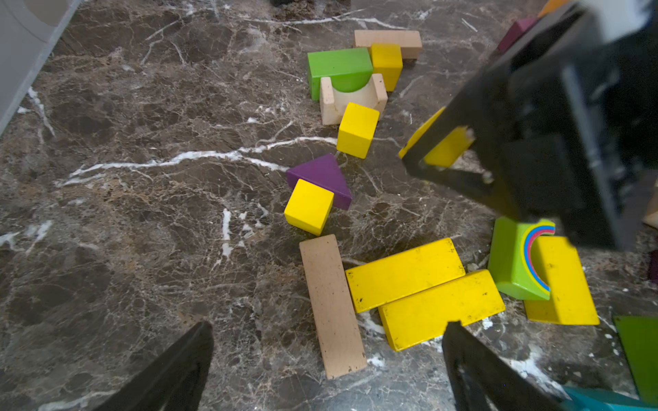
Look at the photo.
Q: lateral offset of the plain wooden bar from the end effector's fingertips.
0.4 centimetres right.
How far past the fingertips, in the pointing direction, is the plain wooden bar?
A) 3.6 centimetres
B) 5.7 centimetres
B)
